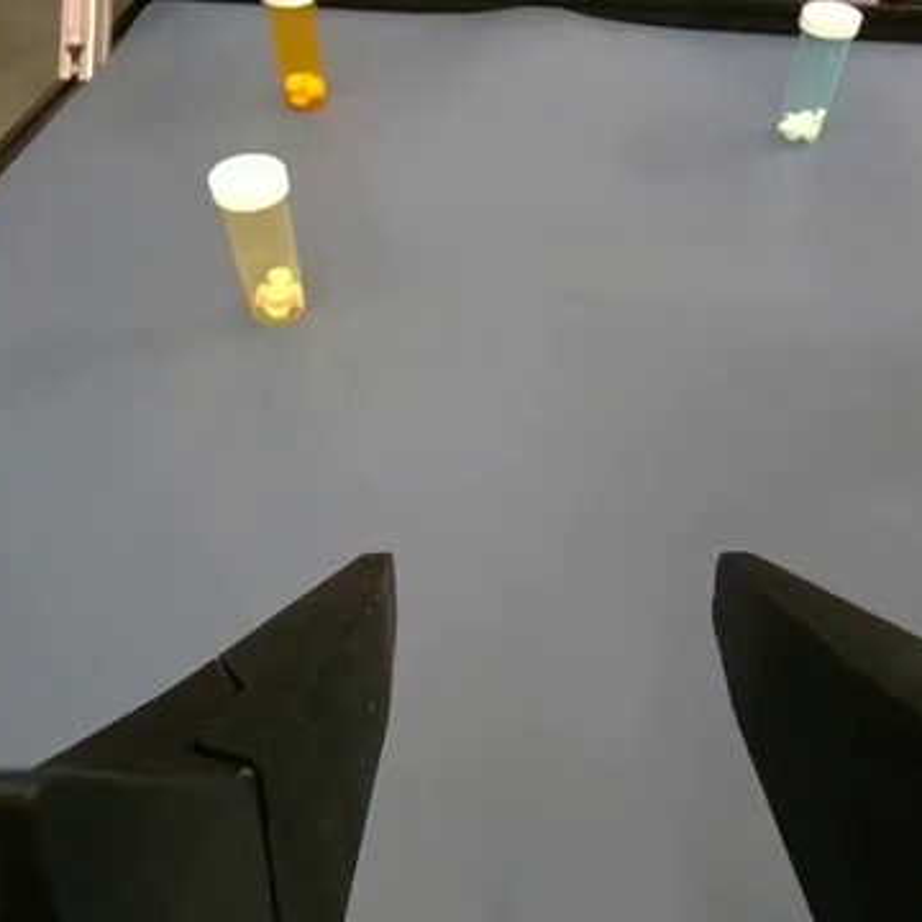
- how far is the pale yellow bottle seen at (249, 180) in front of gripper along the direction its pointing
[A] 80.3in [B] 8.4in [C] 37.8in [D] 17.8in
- [B] 8.4in
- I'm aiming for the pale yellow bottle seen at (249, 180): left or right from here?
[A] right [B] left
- [B] left
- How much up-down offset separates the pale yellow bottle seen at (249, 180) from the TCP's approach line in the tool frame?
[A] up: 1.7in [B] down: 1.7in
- [A] up: 1.7in
